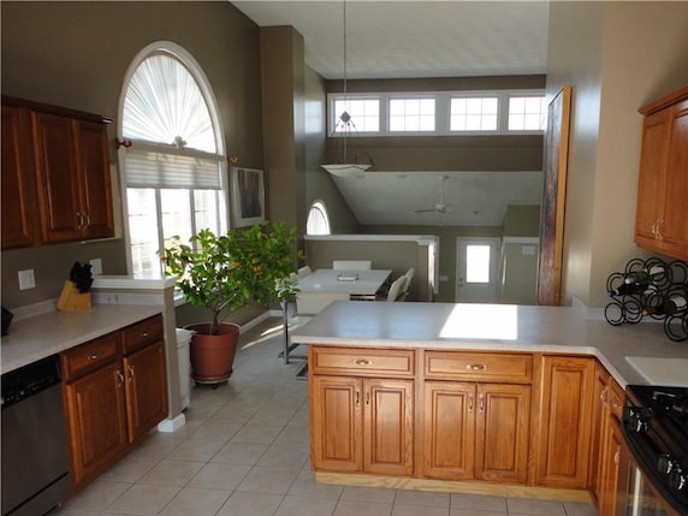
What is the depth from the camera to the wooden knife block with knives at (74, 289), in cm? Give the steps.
Edge pixels: (75, 261), (75, 311)
Real size across the view: about 30.4 cm
Size in pixels = 311 - 261 = 50 px
Focal length: about 540 px
Depth = focal length * real size / size in pixels = 540 * 30.4 / 50 = 328.3 cm
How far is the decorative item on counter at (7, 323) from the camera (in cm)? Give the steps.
Edge pixels: (4, 305), (2, 336)
Real size across the view: about 15.6 cm
Size in pixels = sqrt((4 - 2)^2 + (336 - 305)^2) = 31 px
Depth = focal length * real size / size in pixels = 540 * 15.6 / 31 = 271.7 cm
